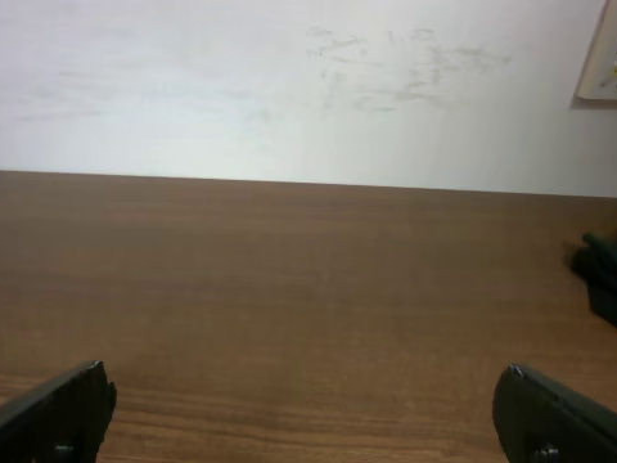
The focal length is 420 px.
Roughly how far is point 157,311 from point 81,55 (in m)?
0.395

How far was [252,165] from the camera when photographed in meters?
0.621

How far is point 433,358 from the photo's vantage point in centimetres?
33.6

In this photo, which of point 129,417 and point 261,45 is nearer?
point 129,417

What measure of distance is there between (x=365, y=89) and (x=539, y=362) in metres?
0.389

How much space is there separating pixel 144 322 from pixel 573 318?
0.388 metres

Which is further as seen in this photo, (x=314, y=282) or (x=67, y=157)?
(x=67, y=157)

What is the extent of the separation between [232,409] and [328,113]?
418mm

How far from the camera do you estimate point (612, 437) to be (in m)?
0.062

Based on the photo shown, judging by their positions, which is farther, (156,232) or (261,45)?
(261,45)

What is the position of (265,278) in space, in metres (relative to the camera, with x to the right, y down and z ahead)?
(-0.043, 0.047, 0.421)

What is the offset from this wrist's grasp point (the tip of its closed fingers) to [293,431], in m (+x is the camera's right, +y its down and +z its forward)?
(-0.008, 0.098, 0.180)

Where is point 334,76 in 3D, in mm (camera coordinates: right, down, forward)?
(35, -207, 556)

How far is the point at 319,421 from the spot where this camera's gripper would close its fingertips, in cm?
21.0

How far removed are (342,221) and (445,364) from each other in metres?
0.241

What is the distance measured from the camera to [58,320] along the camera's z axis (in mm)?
356

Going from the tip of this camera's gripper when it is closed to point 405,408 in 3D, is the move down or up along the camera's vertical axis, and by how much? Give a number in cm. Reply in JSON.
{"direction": "down", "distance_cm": 9.0}

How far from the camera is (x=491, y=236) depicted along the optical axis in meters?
0.512

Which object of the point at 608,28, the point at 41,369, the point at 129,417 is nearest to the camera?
the point at 129,417

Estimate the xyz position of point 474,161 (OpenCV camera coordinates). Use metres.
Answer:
(0.241, -0.102, 0.606)

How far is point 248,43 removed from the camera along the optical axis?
0.539 meters

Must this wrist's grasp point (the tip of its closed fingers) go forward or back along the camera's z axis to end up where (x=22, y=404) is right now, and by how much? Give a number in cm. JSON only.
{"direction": "back", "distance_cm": 2.7}

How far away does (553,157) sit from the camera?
0.600 m

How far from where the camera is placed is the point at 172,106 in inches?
22.87

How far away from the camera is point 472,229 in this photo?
0.526m

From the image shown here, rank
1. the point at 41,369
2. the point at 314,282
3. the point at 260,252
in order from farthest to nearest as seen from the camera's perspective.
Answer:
1. the point at 260,252
2. the point at 314,282
3. the point at 41,369

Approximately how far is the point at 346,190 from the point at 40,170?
18.61 inches
